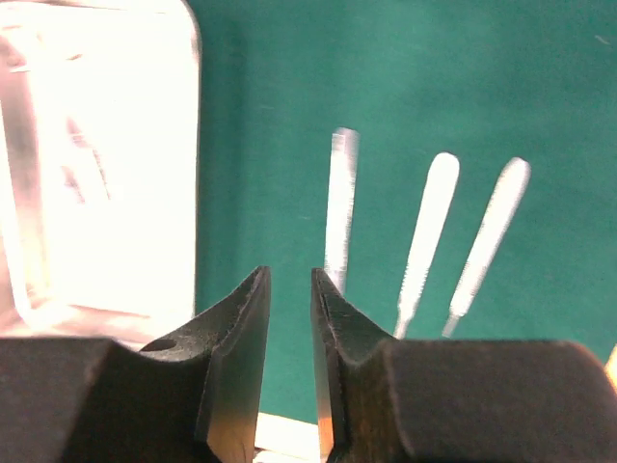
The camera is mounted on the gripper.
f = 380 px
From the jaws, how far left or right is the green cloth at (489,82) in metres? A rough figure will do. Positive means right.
+0.11
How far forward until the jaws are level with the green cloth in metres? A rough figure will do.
0.11
